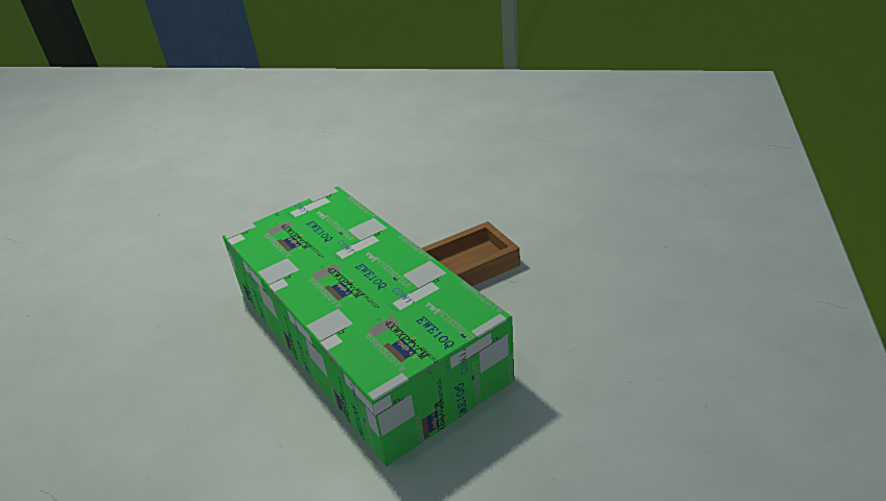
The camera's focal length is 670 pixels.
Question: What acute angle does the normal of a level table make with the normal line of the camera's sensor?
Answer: 54°

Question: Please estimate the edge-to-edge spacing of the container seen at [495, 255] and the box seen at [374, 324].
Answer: 1.2 centimeters

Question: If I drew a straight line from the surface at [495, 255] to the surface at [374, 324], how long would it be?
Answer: 14.9 centimeters

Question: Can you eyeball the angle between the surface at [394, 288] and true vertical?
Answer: 90°

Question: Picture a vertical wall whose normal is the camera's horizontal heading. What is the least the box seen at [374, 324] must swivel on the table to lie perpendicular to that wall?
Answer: 33°

